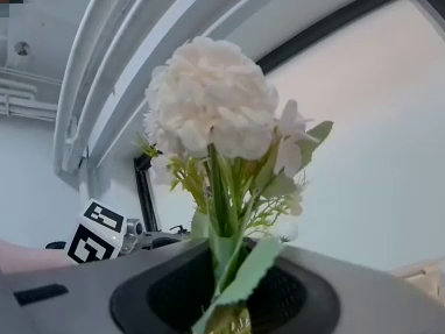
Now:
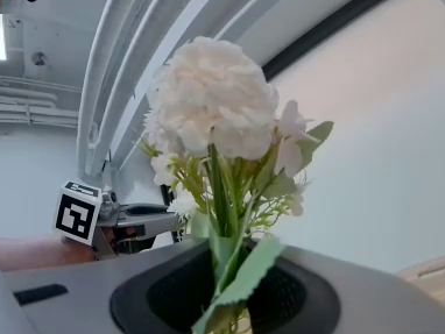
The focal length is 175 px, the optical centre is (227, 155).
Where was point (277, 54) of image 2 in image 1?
[263, 56]
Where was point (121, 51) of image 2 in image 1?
[105, 46]
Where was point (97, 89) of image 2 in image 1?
[77, 83]
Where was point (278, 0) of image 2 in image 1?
[262, 6]
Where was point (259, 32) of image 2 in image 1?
[241, 36]
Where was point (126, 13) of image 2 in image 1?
[111, 8]
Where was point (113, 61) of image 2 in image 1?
[96, 55]
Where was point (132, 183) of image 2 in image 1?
[108, 181]
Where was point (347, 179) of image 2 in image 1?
[321, 184]
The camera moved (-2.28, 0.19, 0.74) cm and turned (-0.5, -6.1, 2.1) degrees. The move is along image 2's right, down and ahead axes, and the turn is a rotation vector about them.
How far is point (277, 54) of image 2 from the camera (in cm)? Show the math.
Match in image 1: (263, 56)
Lens distortion: too large to triangulate
Depth ≈ 87.9 cm
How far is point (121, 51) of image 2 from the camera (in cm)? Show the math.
Match in image 1: (105, 46)
Lens distortion: too large to triangulate
Depth ≈ 169.1 cm
